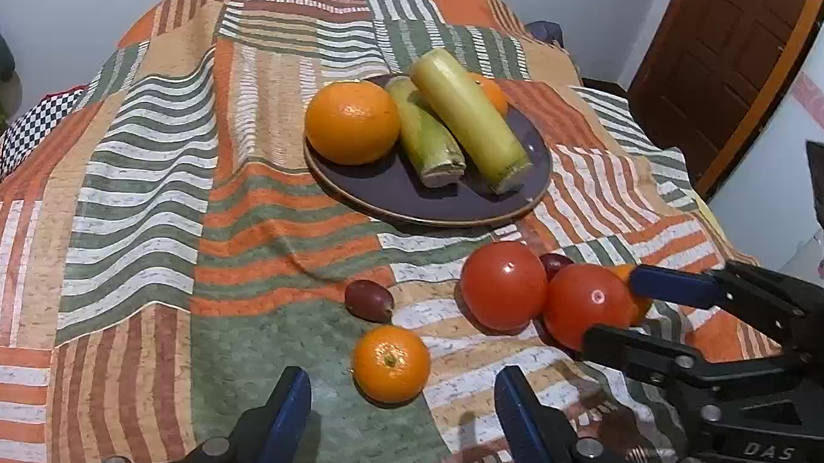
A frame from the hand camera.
the red fruit at <502, 279> depth estimate (inches) ... 6.7
the dark round plate depth estimate (inches) ... 9.9
the striped cloth at <165, 255> depth estimate (inches) ... 7.1
breadth of the red fruit at <502, 279> (inches) ... 1.7
